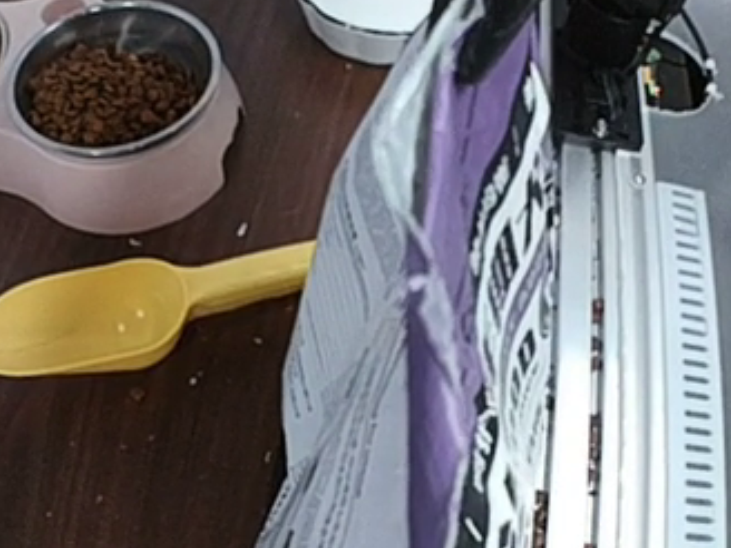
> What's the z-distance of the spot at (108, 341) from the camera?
38.1 centimeters
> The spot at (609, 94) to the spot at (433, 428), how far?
51.1 centimeters
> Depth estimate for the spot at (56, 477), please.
38.0 centimeters
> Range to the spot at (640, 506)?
39.1 centimeters
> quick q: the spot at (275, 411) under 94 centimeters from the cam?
yep
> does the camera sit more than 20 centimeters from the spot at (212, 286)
yep
